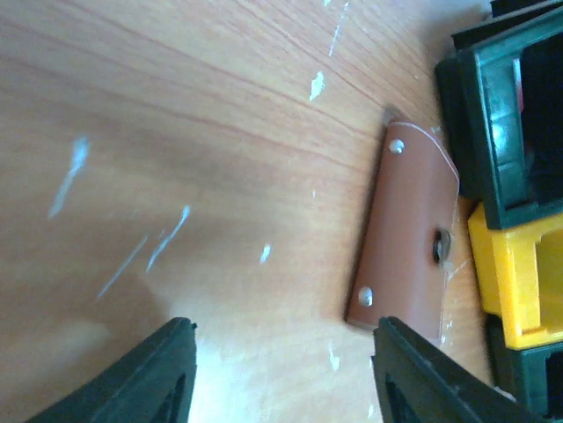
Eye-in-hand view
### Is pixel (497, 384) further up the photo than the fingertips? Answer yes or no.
no

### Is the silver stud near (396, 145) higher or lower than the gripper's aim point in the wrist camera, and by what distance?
up: 3.0 centimetres

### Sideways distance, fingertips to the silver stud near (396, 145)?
right: 5.6 centimetres

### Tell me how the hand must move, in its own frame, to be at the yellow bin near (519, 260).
right: 16.8 centimetres; down: 6.1 centimetres; forward: 13.6 centimetres

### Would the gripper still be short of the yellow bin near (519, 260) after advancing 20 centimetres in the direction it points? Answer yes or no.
no

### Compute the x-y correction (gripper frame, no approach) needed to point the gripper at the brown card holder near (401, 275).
right: 5.6 centimetres; down: 2.3 centimetres

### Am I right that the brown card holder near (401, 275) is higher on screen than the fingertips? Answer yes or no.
yes

